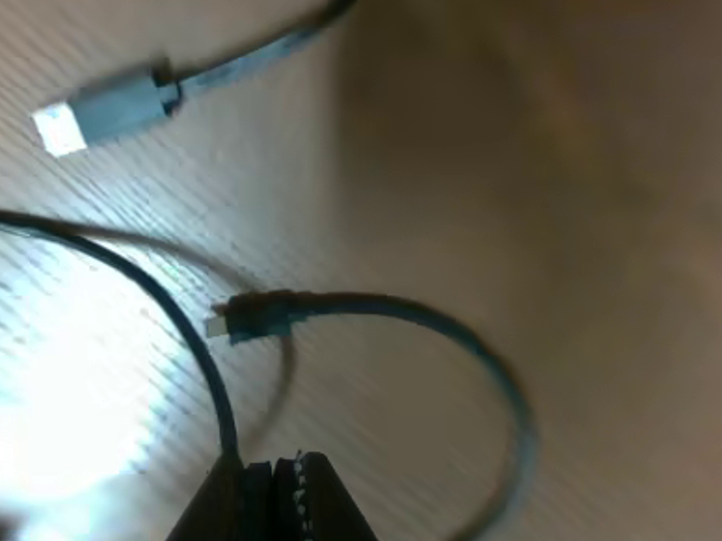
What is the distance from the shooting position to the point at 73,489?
209mm

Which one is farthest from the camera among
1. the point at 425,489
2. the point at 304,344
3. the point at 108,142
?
the point at 425,489

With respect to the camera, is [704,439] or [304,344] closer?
[304,344]

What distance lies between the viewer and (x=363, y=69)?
183 mm

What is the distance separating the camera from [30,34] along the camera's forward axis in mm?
165

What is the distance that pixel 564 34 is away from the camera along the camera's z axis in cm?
18.9

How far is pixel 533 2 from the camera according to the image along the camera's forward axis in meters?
0.18

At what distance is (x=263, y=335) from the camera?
0.649ft

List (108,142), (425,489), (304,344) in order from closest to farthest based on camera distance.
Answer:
(108,142)
(304,344)
(425,489)

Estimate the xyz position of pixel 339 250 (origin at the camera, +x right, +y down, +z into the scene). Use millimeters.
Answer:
(-8, -7, 198)

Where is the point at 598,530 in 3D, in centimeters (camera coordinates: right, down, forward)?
(8.9, 9.9, 24.4)

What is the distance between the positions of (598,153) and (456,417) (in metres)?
0.10

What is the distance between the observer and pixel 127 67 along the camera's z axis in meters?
0.17

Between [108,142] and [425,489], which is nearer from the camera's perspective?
[108,142]

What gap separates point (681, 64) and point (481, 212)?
2.86 inches

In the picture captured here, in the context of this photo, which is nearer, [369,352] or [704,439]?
[369,352]

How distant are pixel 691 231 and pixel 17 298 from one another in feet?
0.73

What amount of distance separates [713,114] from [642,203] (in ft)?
0.11

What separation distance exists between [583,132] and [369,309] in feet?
0.28

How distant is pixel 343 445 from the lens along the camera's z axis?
8.60 inches

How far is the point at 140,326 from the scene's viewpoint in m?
0.20

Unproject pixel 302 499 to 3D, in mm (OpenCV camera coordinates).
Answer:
(-8, 30, 79)

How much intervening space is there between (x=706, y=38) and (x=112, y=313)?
202 millimetres
